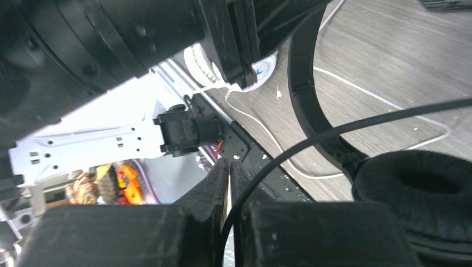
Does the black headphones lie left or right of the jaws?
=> right
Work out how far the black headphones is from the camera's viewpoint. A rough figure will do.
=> about 12 centimetres
